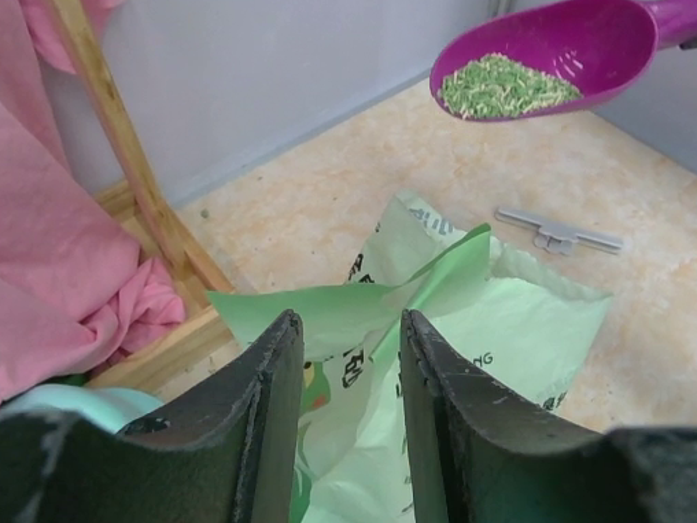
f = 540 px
**Where along the depth axis is pixel (265, 304), counting from the camera?
A: 770 millimeters
B: 506 millimeters
C: 333 millimeters
D: 1169 millimeters**
C: 333 millimeters

**Which is farther away in this picture, pixel (233, 128) or pixel (460, 15)?
A: pixel (233, 128)
B: pixel (460, 15)**
B: pixel (460, 15)

**What's the depth to pixel (233, 386)?
A: 93 millimeters
B: 47 millimeters**
A: 93 millimeters

**Say the depth of pixel (511, 115).
A: 403 millimeters
B: 172 millimeters
C: 112 millimeters
D: 263 millimeters**
D: 263 millimeters

**Depth estimate for pixel (394, 139), please.
A: 372 millimeters
B: 745 millimeters**
B: 745 millimeters

**quick q: pixel (279, 485) under 180 millimeters from the cam?
A: Yes
B: No**
A: Yes

**Pixel (233, 128) to pixel (460, 15), how far?
A: 272 millimeters
B: 408 millimeters
C: 917 millimeters
D: 612 millimeters**
B: 408 millimeters

**Please compute the straight-line distance between pixel (233, 386) and pixel (511, 115).
A: 117 millimeters
B: 219 millimeters**
B: 219 millimeters

